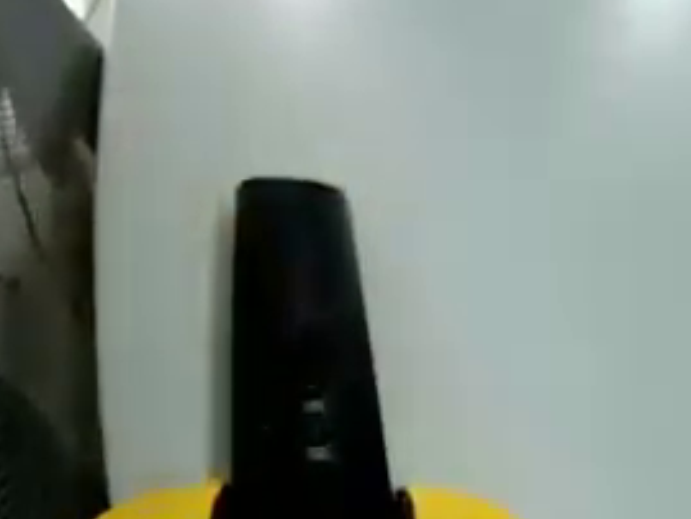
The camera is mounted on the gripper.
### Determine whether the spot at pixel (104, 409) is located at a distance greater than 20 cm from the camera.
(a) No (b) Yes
(a) No

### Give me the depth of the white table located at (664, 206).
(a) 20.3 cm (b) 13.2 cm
(a) 20.3 cm

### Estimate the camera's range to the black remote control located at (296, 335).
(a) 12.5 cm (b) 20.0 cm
(a) 12.5 cm

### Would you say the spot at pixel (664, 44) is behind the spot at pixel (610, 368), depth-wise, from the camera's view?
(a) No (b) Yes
(b) Yes

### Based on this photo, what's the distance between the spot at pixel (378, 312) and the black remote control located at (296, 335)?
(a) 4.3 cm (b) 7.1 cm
(a) 4.3 cm

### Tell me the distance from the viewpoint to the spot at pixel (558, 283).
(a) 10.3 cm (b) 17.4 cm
(b) 17.4 cm

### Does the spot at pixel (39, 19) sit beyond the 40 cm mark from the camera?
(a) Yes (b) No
(b) No

